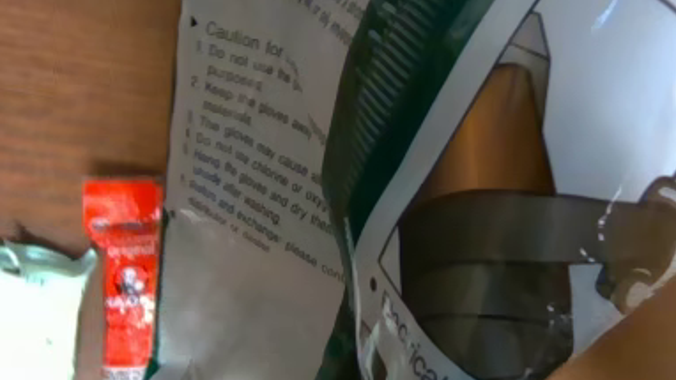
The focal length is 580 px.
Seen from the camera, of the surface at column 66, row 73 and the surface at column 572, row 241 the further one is the surface at column 66, row 73.
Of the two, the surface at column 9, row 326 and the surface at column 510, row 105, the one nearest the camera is the surface at column 510, row 105.
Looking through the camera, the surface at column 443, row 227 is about 6.4 cm away.
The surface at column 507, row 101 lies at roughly 5.9 cm from the camera.
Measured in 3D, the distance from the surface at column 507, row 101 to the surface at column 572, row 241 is 1.6 cm.
